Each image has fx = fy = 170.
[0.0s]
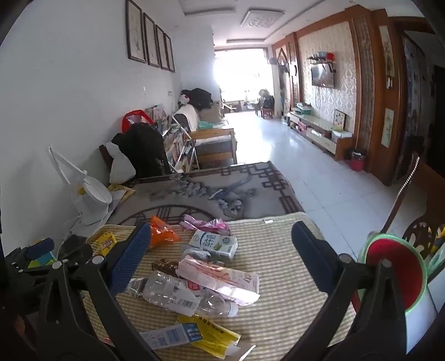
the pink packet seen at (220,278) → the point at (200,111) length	327 cm.
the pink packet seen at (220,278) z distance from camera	28 cm.
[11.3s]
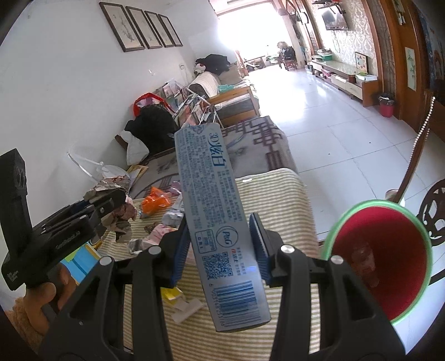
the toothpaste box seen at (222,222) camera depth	10 cm.
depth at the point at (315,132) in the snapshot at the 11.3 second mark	166 cm.
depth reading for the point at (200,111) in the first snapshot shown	319 cm.
